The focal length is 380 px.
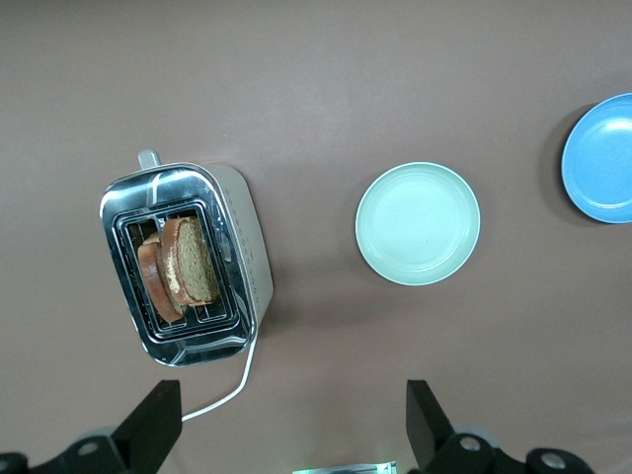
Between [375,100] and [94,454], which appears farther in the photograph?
[375,100]

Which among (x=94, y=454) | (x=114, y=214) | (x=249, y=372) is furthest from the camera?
(x=249, y=372)

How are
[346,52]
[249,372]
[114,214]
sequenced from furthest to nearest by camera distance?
[249,372] → [346,52] → [114,214]

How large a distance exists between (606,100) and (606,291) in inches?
12.41

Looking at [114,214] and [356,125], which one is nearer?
[114,214]

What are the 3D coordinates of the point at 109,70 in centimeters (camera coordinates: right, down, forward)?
(-32.8, -26.7, 59.2)

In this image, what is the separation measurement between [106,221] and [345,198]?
0.346 meters

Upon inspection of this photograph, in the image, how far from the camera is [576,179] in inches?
23.88

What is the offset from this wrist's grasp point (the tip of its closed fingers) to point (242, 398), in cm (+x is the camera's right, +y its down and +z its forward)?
(-13.0, 22.5, 53.4)

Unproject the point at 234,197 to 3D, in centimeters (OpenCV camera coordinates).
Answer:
(-11.3, -6.0, 51.3)

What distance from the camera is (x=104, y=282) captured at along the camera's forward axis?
659 mm

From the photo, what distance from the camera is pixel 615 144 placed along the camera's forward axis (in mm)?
598

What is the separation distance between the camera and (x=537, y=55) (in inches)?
22.85

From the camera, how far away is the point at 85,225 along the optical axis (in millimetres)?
641

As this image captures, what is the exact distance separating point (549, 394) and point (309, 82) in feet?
2.256

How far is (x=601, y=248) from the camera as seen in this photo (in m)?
0.636

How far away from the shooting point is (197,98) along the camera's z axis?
599 mm

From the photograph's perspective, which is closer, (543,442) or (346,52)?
(346,52)

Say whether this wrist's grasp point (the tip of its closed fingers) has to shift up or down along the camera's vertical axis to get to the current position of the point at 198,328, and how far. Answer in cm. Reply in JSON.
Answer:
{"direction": "down", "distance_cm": 4.6}

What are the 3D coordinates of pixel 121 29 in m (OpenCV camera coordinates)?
(-0.302, -0.325, 0.581)

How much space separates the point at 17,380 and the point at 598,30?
3.733ft

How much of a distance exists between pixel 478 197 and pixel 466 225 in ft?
0.164

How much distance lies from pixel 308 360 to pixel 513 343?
362 millimetres

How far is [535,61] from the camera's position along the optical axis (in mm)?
582

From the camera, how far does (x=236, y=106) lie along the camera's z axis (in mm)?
601

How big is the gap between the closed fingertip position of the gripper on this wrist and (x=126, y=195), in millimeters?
372

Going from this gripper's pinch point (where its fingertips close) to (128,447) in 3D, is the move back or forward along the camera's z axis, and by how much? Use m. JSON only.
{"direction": "back", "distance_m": 0.052}
